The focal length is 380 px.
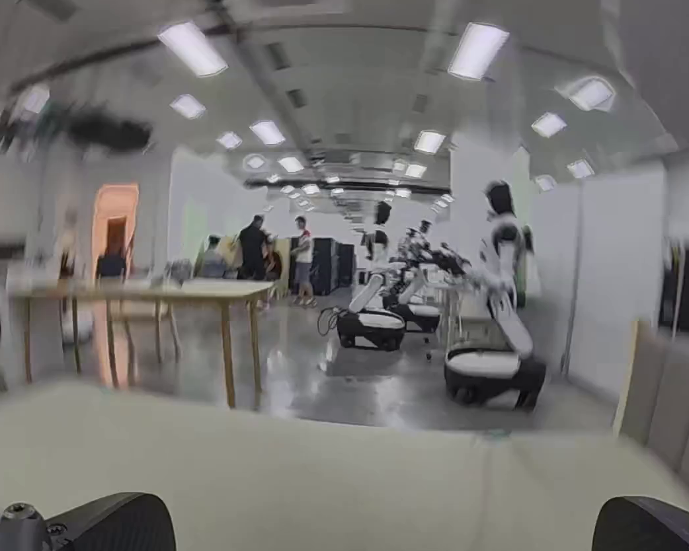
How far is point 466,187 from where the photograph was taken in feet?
18.778

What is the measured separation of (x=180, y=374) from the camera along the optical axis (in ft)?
9.177

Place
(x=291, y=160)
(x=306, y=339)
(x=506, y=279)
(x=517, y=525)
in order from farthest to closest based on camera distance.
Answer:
(x=291, y=160) → (x=306, y=339) → (x=506, y=279) → (x=517, y=525)

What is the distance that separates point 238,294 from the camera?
1.844 meters

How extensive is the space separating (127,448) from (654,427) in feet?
4.530

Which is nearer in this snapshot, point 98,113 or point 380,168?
point 98,113

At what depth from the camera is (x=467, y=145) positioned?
569.7cm

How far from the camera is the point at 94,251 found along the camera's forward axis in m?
6.890

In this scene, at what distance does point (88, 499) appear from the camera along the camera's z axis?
0.532 metres

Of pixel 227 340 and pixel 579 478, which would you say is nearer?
pixel 579 478

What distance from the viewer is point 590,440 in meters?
0.874

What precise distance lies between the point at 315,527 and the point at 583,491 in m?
0.604

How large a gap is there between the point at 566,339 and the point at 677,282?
6.038 feet

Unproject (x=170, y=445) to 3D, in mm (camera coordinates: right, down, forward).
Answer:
(-446, 407, 811)

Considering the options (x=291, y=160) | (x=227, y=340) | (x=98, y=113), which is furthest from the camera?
(x=291, y=160)

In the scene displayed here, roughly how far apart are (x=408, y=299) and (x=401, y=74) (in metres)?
4.872

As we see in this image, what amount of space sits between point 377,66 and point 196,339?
6107 mm

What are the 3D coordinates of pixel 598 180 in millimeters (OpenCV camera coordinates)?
(2097, -869, 2634)

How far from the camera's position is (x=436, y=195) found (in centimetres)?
818.6

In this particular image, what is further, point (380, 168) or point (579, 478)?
point (380, 168)

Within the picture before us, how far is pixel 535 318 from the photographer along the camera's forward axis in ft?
11.544

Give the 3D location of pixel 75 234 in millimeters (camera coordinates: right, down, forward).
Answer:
(-5635, -1004, 6619)

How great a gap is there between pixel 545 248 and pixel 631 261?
1.255 metres
